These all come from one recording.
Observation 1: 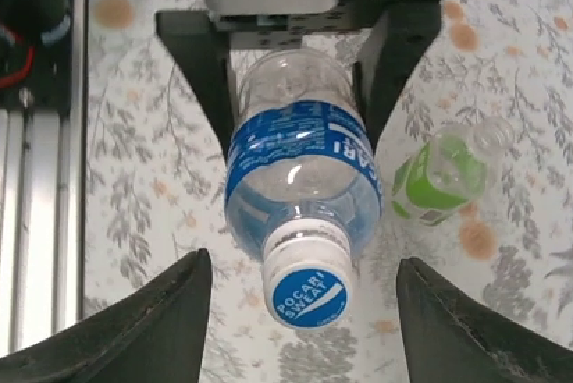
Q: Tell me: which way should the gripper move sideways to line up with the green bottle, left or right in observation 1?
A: right
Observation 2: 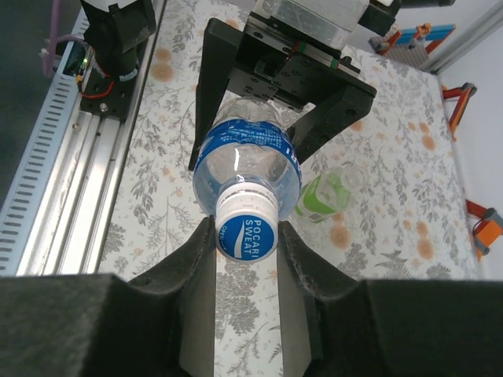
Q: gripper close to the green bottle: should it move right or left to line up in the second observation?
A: right
